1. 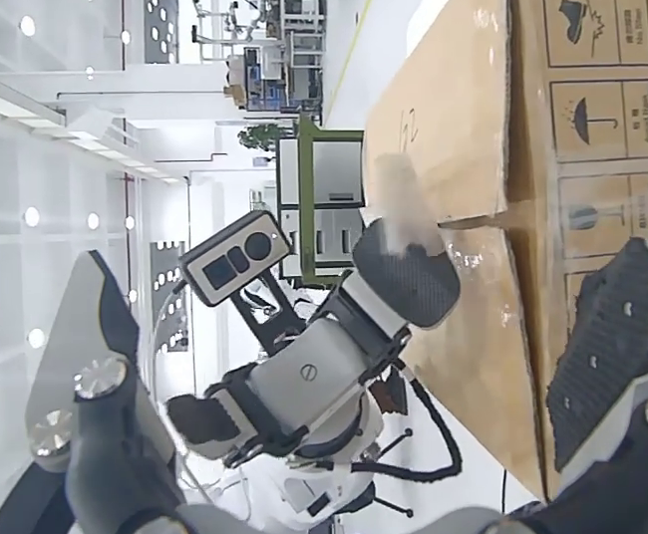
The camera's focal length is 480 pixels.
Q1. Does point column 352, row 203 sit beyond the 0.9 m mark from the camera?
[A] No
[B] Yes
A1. B

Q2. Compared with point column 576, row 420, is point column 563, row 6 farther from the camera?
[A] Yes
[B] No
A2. A

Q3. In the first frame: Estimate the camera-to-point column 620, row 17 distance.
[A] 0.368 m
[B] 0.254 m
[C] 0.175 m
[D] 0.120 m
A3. C

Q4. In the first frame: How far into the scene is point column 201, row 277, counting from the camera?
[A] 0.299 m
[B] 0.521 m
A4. A

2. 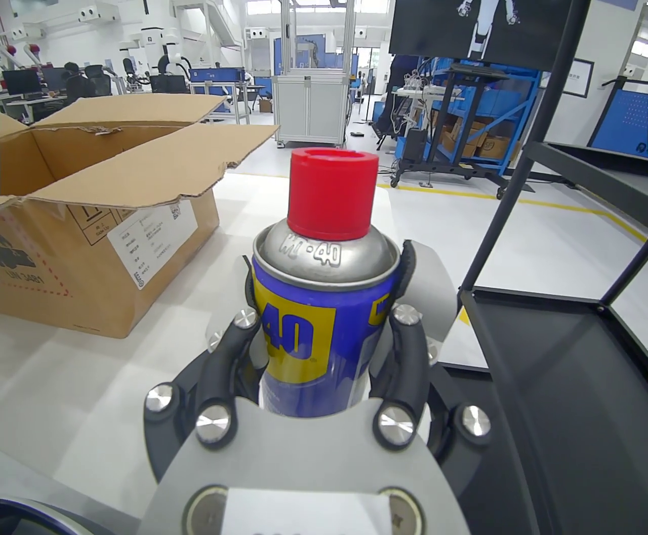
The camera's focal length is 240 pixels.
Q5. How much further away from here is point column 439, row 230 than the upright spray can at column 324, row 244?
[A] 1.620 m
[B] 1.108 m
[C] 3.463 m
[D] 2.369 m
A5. A

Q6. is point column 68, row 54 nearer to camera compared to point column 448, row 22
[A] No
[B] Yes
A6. A

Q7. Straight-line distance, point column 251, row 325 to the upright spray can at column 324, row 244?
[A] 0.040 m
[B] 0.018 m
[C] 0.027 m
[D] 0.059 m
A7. A

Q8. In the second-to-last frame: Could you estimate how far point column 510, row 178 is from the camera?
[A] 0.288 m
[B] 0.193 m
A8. B

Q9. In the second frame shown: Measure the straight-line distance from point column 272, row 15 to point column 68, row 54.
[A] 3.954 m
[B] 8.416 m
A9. A

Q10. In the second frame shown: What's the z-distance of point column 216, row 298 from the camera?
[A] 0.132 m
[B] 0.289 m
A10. B

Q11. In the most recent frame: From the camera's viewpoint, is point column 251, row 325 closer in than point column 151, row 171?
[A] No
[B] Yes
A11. B

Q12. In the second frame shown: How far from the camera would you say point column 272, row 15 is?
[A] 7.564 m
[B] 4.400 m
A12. B

